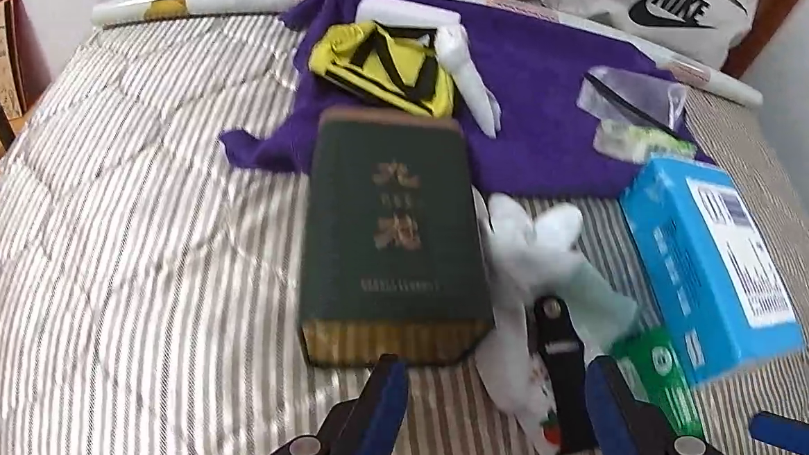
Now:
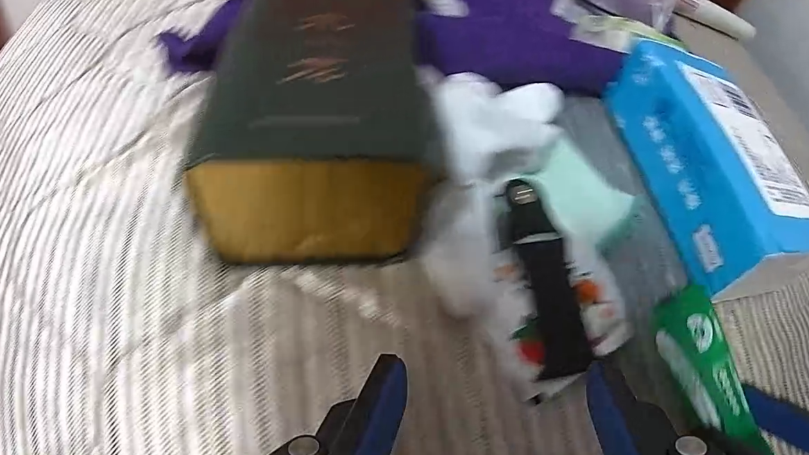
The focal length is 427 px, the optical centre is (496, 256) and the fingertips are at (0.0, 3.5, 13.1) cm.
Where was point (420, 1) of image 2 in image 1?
[462, 110]
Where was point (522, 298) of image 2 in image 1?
[546, 395]
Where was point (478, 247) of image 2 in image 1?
[515, 353]
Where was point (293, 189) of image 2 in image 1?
[385, 333]
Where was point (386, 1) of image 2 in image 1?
[445, 143]
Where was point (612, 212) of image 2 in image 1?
[620, 322]
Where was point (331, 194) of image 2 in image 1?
[412, 335]
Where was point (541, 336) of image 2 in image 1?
[559, 424]
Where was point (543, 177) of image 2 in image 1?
[566, 293]
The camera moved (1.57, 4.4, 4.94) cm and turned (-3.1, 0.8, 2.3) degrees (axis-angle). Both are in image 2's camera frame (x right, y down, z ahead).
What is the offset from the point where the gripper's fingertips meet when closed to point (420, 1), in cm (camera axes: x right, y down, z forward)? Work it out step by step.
In image 1: (462, 110)
Lens distortion: too large to triangulate
Estimated depth ≈ 23.3 cm
Right of the camera ≈ -4.8 cm
Down from the camera ≈ -16.2 cm
Offset = (right, down, depth) - fingertips = (-4.8, -16.2, 23.3) - (0.0, 3.5, 13.1) = (-4.8, -19.7, 10.2) cm
Between the fingers? no
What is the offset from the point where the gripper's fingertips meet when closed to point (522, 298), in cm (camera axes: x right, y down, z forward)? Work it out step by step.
In image 1: (546, 395)
Lens distortion: too large to triangulate
Estimated depth ≈ 17.0 cm
Right of the camera = (x - centre x) × depth / focal length = (522 - 496) × 17.0 / 427 = 1.0 cm
Down from the camera = (y - centre y) × depth / focal length = (298 - 256) × 17.0 / 427 = 1.7 cm
Offset = (right, down, depth) - fingertips = (1.0, 1.7, 17.0) - (0.0, 3.5, 13.1) = (1.0, -1.8, 3.9) cm
Between the fingers? no
